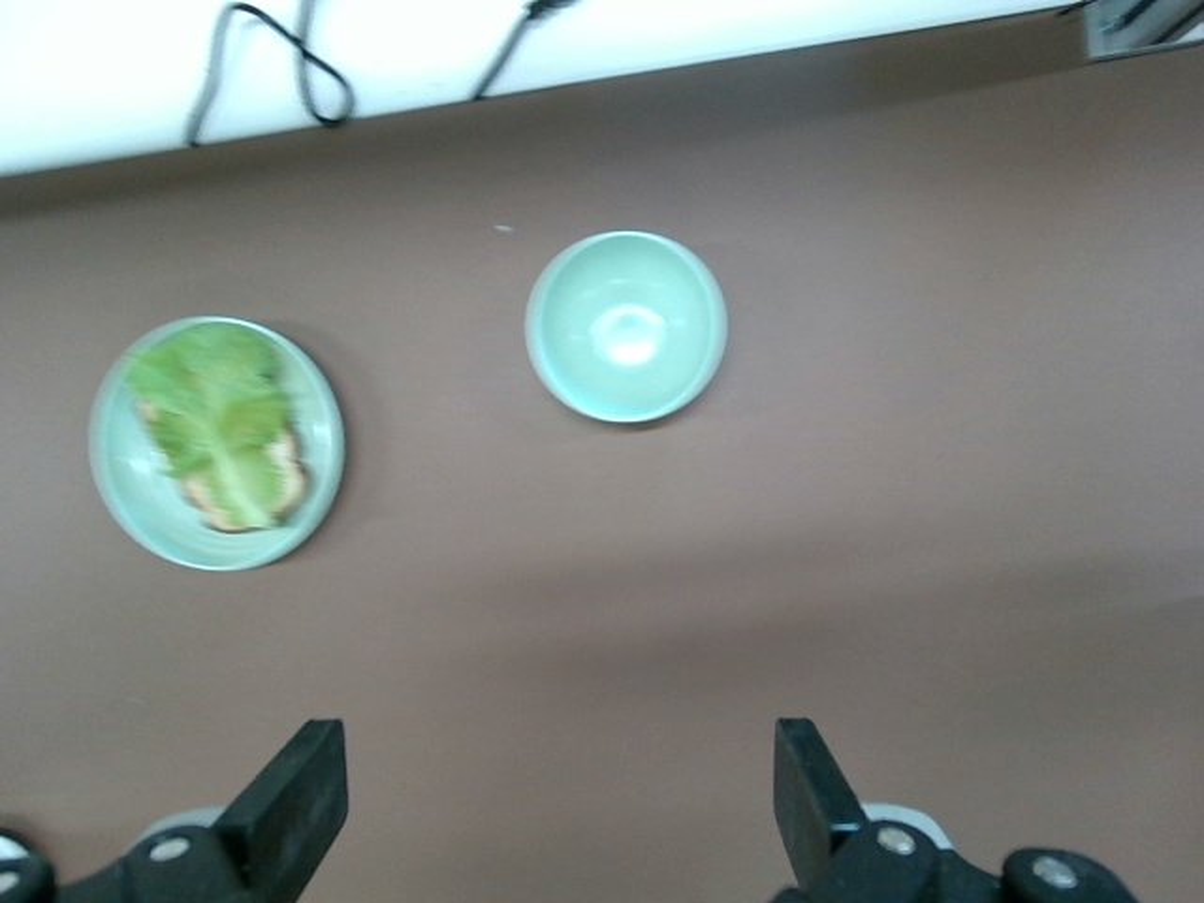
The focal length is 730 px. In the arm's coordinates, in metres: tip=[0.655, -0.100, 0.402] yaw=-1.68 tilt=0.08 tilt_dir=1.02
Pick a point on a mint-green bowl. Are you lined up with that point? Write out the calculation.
Mint-green bowl: pixel (627, 326)
Spot straight below the gripper: (636, 511)
Offset right in the picture ≈ -0.005 m
Offset up in the picture ≈ 0.143 m
Picture right, in the arm's axes = (cos(yaw), sin(yaw)) = (cos(-1.68), sin(-1.68)) = (-0.109, -0.994)
Picture up, in the arm's axes = (-sin(yaw), cos(yaw)) = (0.994, -0.109)
Move = offset right × picture right + offset up × picture up = -0.005 × (-0.109, -0.994) + 0.143 × (0.994, -0.109) = (0.143, -0.011) m
Target = tip + move = (0.655, -0.100) + (0.143, -0.011) = (0.798, -0.111) m
Length of the move = √(0.143² + (-0.011)²) = 0.143 m
Lined up (within 0.02 m)? 0.143 ≥ 0.02, so no
